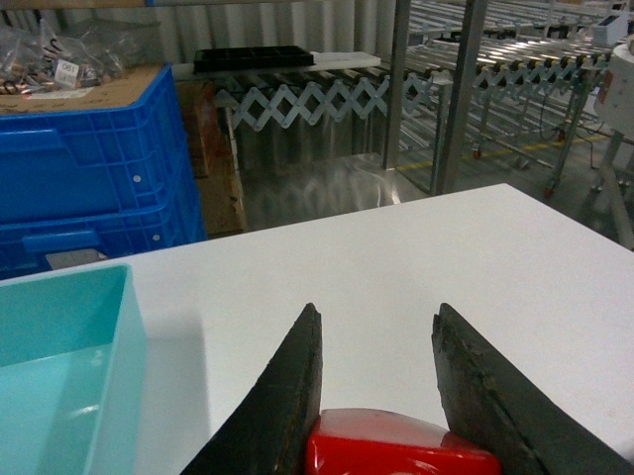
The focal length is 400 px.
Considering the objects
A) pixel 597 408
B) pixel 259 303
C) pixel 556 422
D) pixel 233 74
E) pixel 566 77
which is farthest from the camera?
pixel 566 77

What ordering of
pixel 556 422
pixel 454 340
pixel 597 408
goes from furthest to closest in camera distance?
pixel 597 408 → pixel 454 340 → pixel 556 422

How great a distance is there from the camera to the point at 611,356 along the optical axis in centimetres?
43.7

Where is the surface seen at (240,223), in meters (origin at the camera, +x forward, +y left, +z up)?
(1.177, 0.245, 0.069)

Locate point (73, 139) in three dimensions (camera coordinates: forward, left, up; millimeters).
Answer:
(555, 349, 151)

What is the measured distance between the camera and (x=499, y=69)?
180.3 centimetres

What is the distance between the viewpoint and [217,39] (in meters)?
1.930

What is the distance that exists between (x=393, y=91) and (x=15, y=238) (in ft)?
3.881

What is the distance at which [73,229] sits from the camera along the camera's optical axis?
618 mm

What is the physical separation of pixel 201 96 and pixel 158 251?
1.973 feet

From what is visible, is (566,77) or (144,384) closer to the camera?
(144,384)

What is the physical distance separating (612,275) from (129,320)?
0.618m

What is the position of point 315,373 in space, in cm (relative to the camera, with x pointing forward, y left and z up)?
(8.4, 0.2, -2.7)

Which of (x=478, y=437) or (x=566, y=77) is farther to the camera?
(x=566, y=77)

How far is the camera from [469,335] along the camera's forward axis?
0.086m

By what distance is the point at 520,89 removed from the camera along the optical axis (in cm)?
186.5

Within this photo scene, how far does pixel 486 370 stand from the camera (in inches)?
2.92

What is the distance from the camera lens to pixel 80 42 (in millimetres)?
743

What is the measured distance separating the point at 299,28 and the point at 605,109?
1.436m

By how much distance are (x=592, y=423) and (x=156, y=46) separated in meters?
1.034

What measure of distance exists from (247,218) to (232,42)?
1.160 m

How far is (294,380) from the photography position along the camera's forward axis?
0.235 feet

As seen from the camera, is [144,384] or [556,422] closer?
[556,422]
